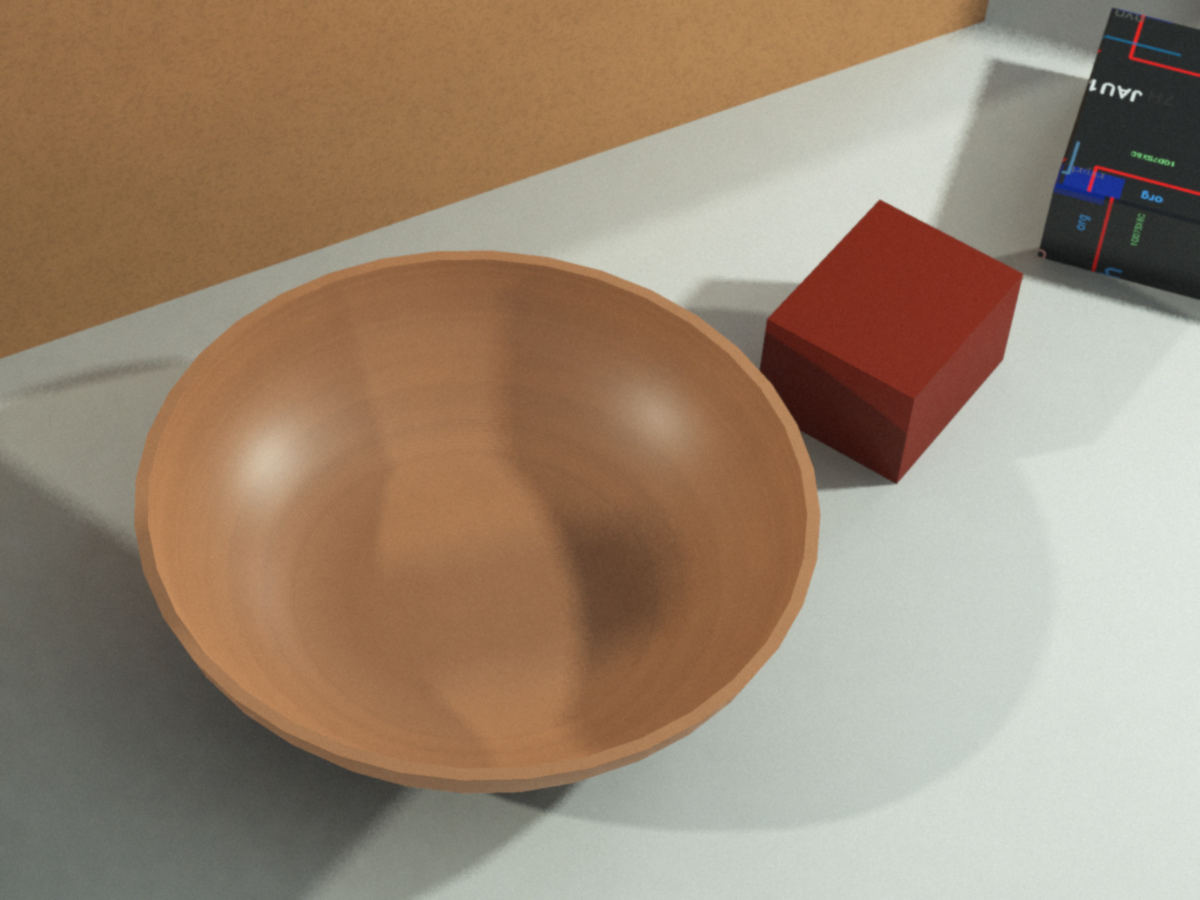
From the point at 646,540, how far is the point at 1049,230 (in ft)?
0.480

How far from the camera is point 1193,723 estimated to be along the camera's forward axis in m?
0.718

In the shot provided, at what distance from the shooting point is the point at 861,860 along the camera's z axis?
68.8cm

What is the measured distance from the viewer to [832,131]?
83.9cm

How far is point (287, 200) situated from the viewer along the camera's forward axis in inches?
30.70

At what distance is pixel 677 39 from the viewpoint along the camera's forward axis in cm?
81.1

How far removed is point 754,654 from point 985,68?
0.789 feet

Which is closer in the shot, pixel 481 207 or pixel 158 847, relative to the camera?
pixel 158 847

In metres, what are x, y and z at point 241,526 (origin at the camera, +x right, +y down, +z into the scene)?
(-0.083, 0.018, 0.723)

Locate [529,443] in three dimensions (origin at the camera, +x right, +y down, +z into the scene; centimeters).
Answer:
(-1.7, -0.2, 75.2)

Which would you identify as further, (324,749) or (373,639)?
(373,639)

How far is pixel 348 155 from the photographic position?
779 millimetres

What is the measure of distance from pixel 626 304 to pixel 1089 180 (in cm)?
13.2

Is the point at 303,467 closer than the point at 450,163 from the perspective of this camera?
Yes

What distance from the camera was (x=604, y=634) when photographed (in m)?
0.719

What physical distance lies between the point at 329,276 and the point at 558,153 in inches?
4.04

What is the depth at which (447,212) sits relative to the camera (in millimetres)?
810
